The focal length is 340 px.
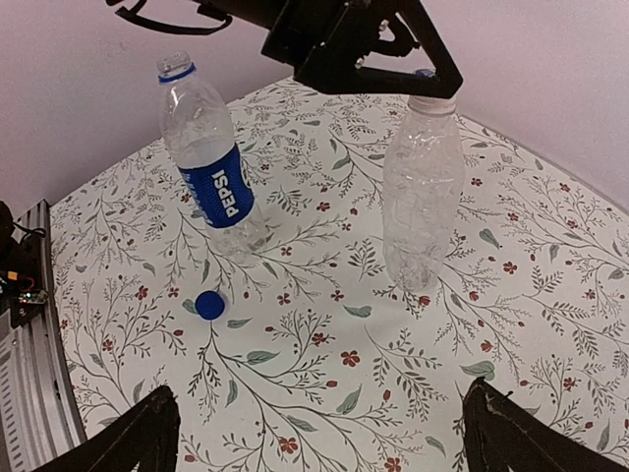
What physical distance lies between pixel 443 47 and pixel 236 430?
0.317m

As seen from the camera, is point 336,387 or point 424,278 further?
point 424,278

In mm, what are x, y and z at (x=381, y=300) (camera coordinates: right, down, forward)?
(65, 65, 325)

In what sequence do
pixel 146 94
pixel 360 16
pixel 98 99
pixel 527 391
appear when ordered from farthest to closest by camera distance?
pixel 146 94
pixel 98 99
pixel 527 391
pixel 360 16

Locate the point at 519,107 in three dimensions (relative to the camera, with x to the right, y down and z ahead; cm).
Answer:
(33.2, -20.6, 45.0)

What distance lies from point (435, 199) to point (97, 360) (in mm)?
381

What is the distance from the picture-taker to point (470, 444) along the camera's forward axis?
0.080 m

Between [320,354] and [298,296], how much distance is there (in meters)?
0.068

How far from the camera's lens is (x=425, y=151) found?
0.210 m

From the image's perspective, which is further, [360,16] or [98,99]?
[98,99]

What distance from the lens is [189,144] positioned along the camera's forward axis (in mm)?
256

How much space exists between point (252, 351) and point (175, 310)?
0.348 feet

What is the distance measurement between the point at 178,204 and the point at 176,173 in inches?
3.22

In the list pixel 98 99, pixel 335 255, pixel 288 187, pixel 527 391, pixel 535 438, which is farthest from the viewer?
pixel 98 99

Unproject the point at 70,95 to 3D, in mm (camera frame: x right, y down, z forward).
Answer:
(-466, -263, 480)

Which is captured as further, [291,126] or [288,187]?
[291,126]

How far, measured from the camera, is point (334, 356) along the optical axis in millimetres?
293

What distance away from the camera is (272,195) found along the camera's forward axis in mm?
446

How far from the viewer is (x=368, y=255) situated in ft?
1.192

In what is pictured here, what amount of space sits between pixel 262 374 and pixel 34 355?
321 mm

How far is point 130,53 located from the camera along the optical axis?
1.681ft

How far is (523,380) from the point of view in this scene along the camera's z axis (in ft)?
0.807

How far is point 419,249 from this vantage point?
275 millimetres
